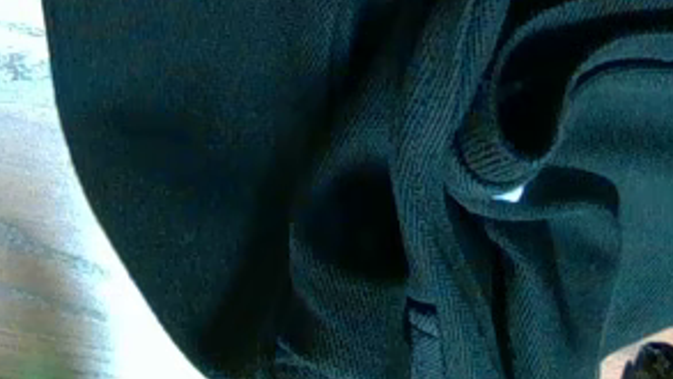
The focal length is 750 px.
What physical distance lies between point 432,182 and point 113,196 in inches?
3.03

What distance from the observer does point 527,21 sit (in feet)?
0.491

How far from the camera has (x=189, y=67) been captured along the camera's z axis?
15.7cm

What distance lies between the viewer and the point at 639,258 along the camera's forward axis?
0.210 m

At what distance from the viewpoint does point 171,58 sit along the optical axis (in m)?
0.156

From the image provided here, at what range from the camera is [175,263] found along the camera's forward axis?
0.177 meters

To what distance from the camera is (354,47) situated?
15.1cm

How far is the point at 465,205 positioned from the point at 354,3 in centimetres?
4.5

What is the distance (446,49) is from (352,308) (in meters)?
0.054

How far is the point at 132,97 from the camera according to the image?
161 mm

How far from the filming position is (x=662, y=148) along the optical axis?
18.4 cm

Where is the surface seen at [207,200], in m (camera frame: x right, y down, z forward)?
(-0.030, 0.002, 0.172)

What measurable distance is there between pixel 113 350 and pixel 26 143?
0.078 m

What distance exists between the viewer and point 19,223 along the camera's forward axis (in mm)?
191

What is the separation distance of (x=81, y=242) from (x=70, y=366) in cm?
5.2

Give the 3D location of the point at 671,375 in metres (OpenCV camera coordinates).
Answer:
(0.038, 0.021, 0.090)

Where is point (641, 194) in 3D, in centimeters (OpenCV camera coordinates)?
(7.6, 0.1, 19.3)

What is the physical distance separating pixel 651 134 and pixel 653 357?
3.89 inches
